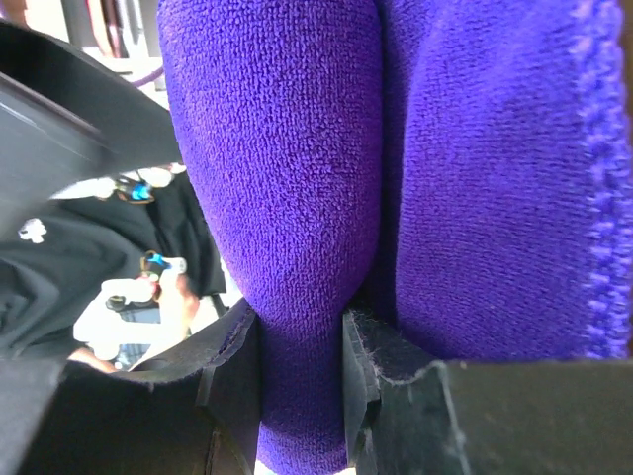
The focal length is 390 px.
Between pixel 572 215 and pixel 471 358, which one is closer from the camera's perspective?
pixel 572 215

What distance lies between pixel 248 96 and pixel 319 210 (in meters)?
0.03

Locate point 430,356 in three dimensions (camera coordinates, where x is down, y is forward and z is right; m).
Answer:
(0.024, 0.079, 0.023)

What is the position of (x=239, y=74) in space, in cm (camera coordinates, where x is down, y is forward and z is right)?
(-3.8, 8.8, -1.8)

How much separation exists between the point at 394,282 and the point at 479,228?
0.04 meters

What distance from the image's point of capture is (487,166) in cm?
7.8

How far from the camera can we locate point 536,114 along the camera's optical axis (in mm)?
62

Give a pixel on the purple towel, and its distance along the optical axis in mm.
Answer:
(287, 197), 98 mm

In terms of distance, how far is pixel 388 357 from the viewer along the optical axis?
0.255 ft

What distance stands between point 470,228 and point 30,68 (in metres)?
0.18

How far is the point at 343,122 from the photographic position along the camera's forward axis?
0.10 metres

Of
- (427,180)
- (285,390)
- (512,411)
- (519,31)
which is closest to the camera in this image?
(512,411)

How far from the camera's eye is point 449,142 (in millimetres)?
82

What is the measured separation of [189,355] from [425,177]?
6.5 centimetres

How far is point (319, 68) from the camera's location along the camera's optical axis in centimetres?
9.0

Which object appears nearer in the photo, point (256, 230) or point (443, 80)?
point (443, 80)

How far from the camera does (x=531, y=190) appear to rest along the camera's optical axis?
71 mm

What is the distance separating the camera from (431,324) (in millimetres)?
100
